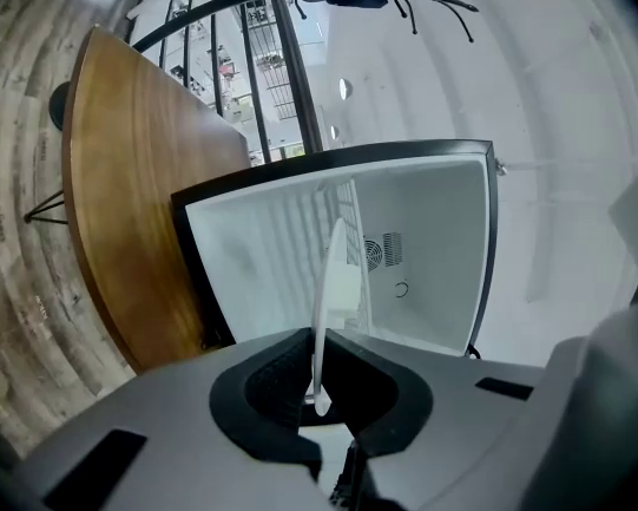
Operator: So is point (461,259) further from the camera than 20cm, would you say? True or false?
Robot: true
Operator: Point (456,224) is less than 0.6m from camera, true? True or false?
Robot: true
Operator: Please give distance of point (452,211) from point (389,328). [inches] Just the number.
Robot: 12.0
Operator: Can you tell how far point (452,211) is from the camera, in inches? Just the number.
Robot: 11.0
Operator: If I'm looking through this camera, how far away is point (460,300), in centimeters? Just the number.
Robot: 30.1
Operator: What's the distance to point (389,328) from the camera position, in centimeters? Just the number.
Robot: 42.0
